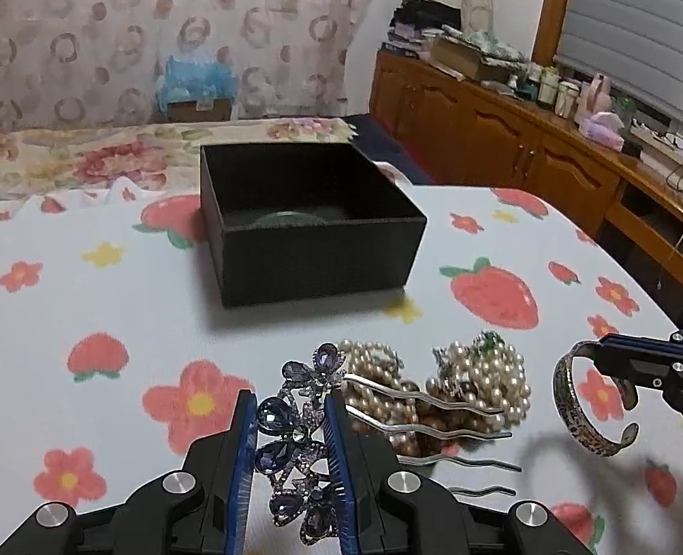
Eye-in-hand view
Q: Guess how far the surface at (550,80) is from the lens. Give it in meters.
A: I'd estimate 1.569 m.
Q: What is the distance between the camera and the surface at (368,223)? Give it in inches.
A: Looks like 9.6 in.
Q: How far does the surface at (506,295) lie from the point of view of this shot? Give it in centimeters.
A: Its depth is about 31.5 cm.
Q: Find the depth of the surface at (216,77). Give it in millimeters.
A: I'd say 1812 mm.
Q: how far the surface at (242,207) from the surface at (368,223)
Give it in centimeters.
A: Best guess: 13.8 cm.
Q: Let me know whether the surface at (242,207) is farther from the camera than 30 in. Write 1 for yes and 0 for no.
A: 0
